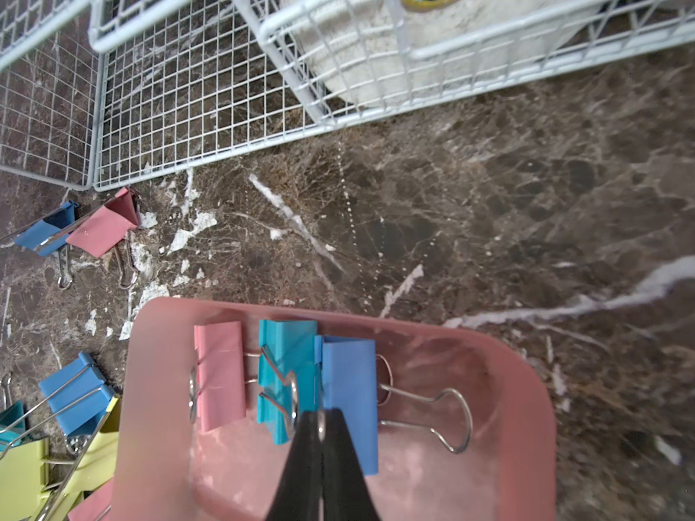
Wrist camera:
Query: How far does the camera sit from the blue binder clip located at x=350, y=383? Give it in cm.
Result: 12.6 cm
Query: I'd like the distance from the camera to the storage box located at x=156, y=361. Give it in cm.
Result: 15.6 cm
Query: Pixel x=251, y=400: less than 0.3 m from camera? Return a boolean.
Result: True
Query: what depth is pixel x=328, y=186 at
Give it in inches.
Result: 6.5 in
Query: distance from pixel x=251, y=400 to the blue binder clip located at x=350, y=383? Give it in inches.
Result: 2.9 in
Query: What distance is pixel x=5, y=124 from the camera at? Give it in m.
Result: 0.306 m
